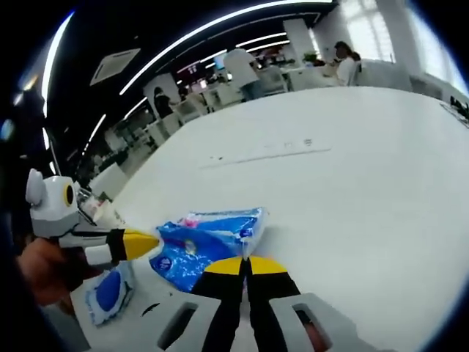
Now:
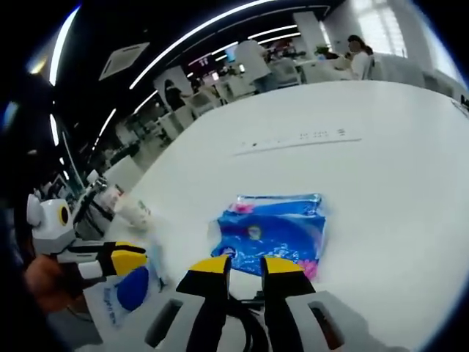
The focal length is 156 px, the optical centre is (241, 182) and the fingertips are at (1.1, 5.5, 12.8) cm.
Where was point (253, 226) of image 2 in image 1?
[188, 240]
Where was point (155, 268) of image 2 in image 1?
[125, 273]
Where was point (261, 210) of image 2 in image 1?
[208, 226]
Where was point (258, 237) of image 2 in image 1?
[193, 251]
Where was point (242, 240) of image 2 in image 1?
[179, 253]
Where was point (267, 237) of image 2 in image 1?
[200, 252]
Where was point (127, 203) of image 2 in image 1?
[104, 213]
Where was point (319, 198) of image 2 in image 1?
[261, 213]
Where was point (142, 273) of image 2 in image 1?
[115, 277]
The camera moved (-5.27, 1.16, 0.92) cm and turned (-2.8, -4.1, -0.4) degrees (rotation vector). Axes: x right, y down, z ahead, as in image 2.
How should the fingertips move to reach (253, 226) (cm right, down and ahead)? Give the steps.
Match in image 1: (188, 240)
Lens distortion: too large to triangulate
Depth ~ 18.1 cm
Right of the camera = (x - centre x) * depth / focal length = (253 - 241) * 18.1 / 156 = 1.4 cm
Down from the camera = (y - centre y) * depth / focal length = (226 - 182) * 18.1 / 156 = 5.1 cm
Offset = (right, down, depth) - fingertips = (1.4, 5.1, 18.1) - (1.1, 5.5, 12.8) = (0.3, -0.4, 5.3) cm
Would the fingertips close on that exact spot? no
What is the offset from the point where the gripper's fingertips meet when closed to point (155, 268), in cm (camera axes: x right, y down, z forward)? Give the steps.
Match in image 1: (125, 273)
Lens distortion: too large to triangulate
Depth ~ 16.8 cm
Right of the camera ~ -11.9 cm
Down from the camera ~ 12.0 cm
Offset = (right, down, depth) - fingertips = (-11.9, 12.0, 16.8) - (1.1, 5.5, 12.8) = (-13.0, 6.5, 4.0) cm
Would the fingertips close on that exact spot? no
